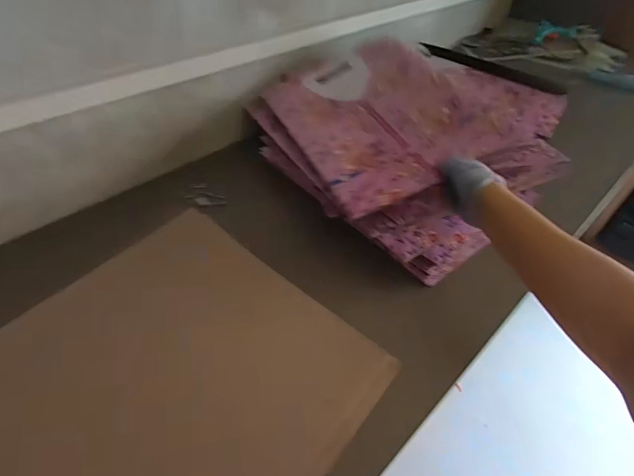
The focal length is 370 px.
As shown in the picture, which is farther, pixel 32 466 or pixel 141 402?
pixel 141 402

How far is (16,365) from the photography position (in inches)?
18.29

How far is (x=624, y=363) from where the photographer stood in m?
0.329

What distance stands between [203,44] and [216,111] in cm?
10.9

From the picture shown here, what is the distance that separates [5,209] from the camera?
543mm

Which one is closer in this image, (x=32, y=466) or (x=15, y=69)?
(x=32, y=466)

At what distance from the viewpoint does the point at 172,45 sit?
23.85 inches

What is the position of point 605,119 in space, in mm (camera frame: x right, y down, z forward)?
(667, -274, 839)

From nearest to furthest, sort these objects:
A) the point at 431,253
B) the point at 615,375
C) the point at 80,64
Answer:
the point at 615,375, the point at 431,253, the point at 80,64

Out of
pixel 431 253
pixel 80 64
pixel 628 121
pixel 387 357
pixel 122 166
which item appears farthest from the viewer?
pixel 628 121

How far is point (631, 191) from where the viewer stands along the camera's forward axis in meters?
1.309

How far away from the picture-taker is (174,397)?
1.937 feet

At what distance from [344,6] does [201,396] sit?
80.8cm

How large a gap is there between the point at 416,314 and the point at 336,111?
37.2 centimetres

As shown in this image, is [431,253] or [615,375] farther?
[431,253]

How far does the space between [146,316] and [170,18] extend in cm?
47.0

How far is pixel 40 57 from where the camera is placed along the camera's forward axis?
0.518m

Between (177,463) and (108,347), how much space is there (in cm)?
20.2

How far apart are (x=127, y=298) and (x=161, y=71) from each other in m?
0.369

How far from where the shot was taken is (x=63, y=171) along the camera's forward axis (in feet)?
1.831

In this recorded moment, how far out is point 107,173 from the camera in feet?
1.987

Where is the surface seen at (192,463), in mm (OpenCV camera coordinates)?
(-189, 344, 572)

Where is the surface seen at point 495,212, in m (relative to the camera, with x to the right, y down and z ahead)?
(0.205, -0.029, 0.420)
